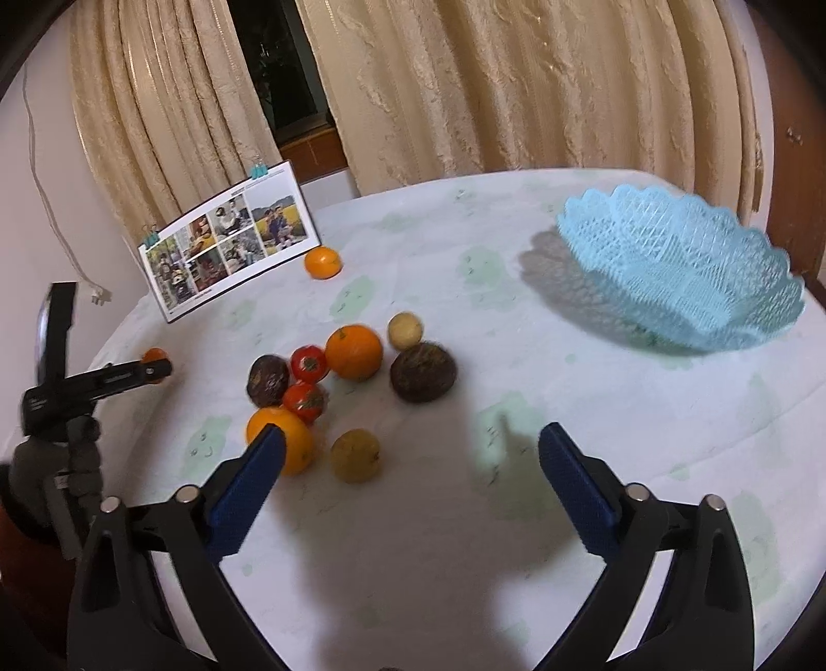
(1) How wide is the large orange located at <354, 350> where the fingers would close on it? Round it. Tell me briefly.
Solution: Around 4 cm across.
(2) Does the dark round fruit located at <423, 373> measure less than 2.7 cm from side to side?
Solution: No
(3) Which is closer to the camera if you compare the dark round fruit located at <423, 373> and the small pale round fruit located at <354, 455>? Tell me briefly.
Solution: The small pale round fruit, it seems.
